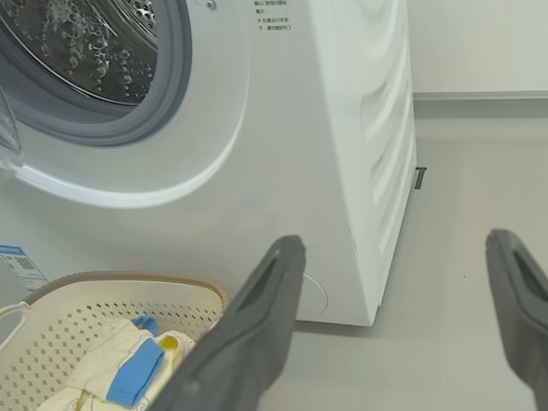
The spot at [38, 262] and the basket at [117, 279] differ in depth, and the closer of them is the basket at [117, 279].
Relative to the camera, the clothes at [100, 392] sit at a depth of 536mm.
Checking the spot at [204, 6] against the spot at [10, 214], the farther from the camera turns out to be the spot at [10, 214].
By my estimate, the spot at [408, 306] is 657mm from the camera.
The distance separating the spot at [10, 214] and the basket at [117, 279] is roughly 185mm.
From the clothes at [100, 392] to the spot at [446, 80] it is 889mm.
